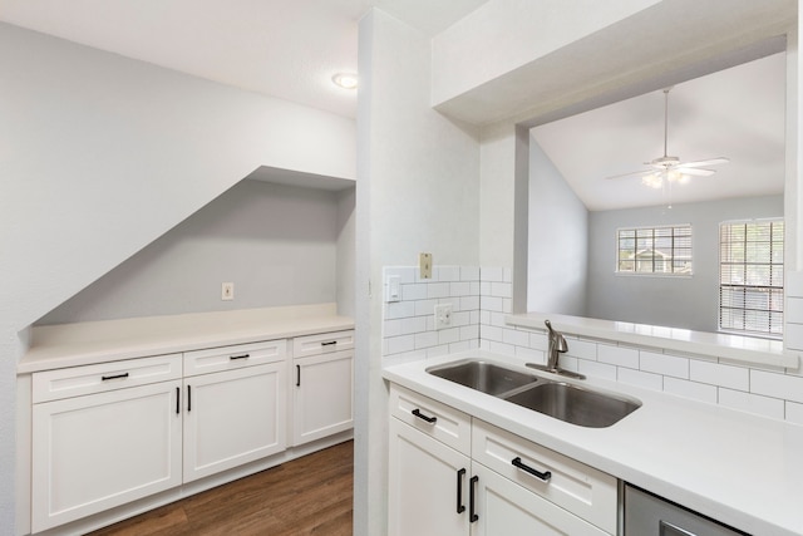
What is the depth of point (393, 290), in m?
1.59
